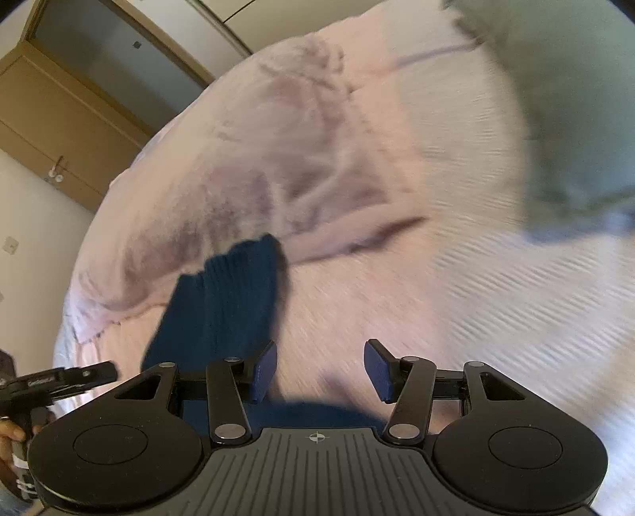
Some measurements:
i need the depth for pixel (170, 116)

Roughly 230.2 cm from the viewpoint.

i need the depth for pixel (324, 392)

Roughly 18.9 cm from the viewpoint.

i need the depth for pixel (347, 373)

Roughly 18.6 cm from the viewpoint.

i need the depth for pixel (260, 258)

Roughly 25.4 cm from the viewpoint.

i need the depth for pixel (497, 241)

Roughly 15.8 cm from the viewpoint.

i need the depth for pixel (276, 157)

Roughly 25.1 cm from the viewpoint.

